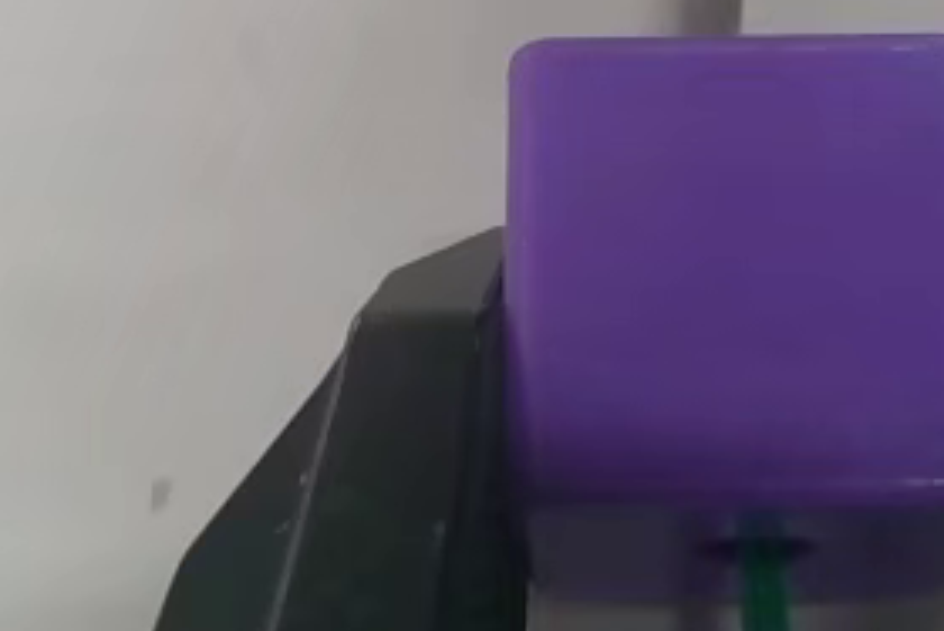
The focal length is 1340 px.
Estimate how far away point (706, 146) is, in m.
0.080
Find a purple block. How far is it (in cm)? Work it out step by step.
Position in the image: (756, 278)
Edges: (760, 38), (768, 531)
Span in the image = sqrt((768 - 760)^2 + (531 - 38)^2) = 493 px
Real span ≈ 3.0 cm
Depth = focal length * real span / span in the image = 1340 * 3.0 / 493 = 8.2 cm
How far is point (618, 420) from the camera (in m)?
0.073
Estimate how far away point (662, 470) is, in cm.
7.2
